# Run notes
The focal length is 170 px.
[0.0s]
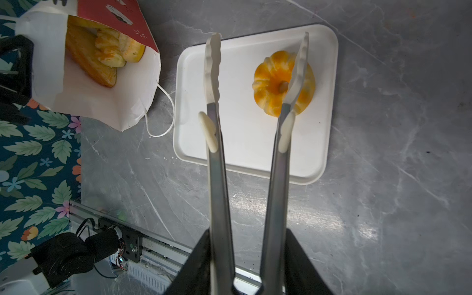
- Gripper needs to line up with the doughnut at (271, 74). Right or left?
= right
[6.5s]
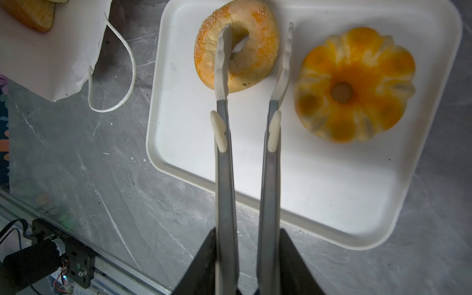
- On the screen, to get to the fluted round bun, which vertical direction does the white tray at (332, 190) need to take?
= up
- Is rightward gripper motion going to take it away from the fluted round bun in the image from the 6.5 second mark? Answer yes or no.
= no
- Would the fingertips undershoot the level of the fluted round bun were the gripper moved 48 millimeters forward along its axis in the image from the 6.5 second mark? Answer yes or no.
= yes
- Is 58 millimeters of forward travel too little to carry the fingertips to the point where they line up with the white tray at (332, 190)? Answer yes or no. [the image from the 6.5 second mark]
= yes
